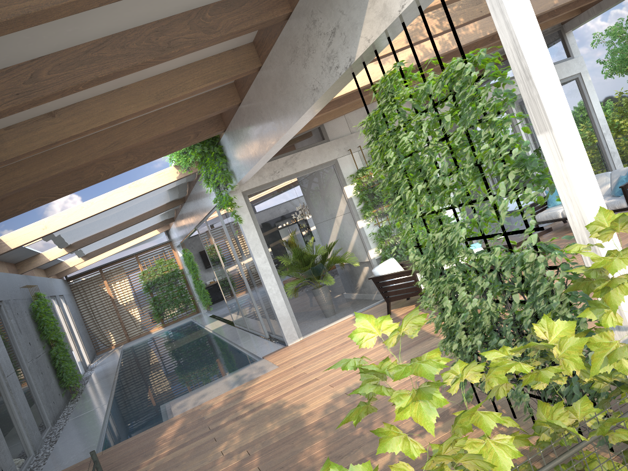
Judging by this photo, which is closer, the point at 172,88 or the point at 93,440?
the point at 172,88

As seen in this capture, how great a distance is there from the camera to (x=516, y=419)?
149 inches

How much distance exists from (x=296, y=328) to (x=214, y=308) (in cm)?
1250

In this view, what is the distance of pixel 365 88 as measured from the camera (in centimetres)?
831

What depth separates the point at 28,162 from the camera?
18.8 ft

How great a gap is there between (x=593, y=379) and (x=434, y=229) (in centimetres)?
182

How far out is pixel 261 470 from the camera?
14.9ft

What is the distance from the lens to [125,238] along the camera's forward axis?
57.6ft

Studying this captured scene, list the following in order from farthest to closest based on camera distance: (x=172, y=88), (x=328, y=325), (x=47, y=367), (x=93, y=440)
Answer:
(x=47, y=367) > (x=328, y=325) > (x=93, y=440) > (x=172, y=88)

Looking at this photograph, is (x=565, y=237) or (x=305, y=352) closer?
(x=565, y=237)

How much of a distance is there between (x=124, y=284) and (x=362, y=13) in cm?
1954

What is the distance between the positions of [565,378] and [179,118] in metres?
5.25

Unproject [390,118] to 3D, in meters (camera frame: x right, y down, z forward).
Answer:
(0.55, -0.84, 3.92)

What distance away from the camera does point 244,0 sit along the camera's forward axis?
14.0 ft

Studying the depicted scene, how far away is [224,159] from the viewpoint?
8.00 meters

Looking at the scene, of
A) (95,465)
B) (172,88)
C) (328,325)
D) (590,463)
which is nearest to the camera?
(590,463)

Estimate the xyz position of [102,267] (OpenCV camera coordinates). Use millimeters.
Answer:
(-8117, 1210, 20833)

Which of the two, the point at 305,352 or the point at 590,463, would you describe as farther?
the point at 305,352

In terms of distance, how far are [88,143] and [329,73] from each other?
10.4 ft

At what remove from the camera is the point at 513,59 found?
8.27ft

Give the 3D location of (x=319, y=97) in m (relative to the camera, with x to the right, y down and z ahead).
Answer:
(0.04, -1.13, 4.45)

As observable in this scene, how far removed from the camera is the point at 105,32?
3859 mm

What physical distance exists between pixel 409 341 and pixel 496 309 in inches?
132
